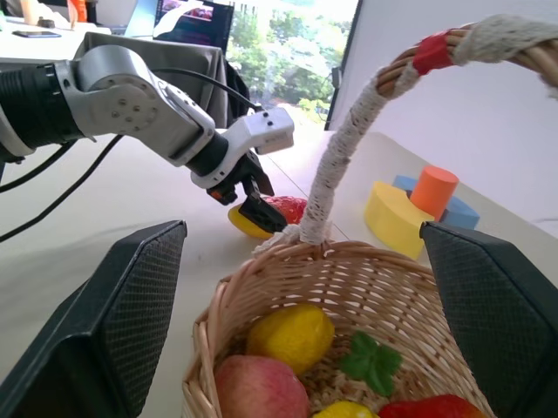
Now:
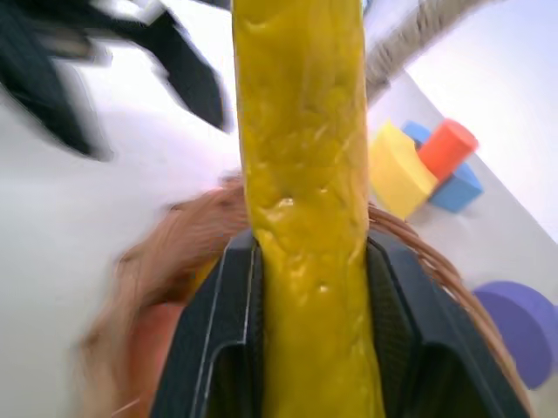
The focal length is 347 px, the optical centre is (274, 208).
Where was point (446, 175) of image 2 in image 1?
[441, 212]
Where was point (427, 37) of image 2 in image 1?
[360, 125]
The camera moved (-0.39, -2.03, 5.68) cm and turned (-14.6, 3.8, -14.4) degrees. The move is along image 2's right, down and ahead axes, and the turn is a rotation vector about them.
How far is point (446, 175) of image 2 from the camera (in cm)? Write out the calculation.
Match in image 1: (441, 212)
Lens distortion: small
Corrected for the turn = (441, 212) rotated by (14.6, -3.8, 14.4) degrees = (421, 163)
Disparity in x = 421 - 446 = -25 px
Pixels from centre = 421 - 274 = 147 px
Depth = (focal length · move right - pixels from centre · move ahead) / disparity = (347 · (-0.39) - 147 · 5.68) / (-25) = (-135.33 - 834.96) / (-25) = -970.29 / (-25) = 38.8 cm
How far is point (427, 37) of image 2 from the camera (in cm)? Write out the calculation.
Match in image 1: (360, 125)
Lens distortion: small
Corrected for the turn = (360, 125) rotated by (14.6, -3.8, 14.4) degrees = (373, 51)
Disparity in x = 373 - 427 = -54 px
Pixels from centre = 373 - 274 = 99 px
Depth = (focal length · move right - pixels from centre · move ahead) / disparity = (347 · (-0.39) - 99 · 5.68) / (-54) = (-135.33 - 562.32) / (-54) = -697.65 / (-54) = 12.9 cm
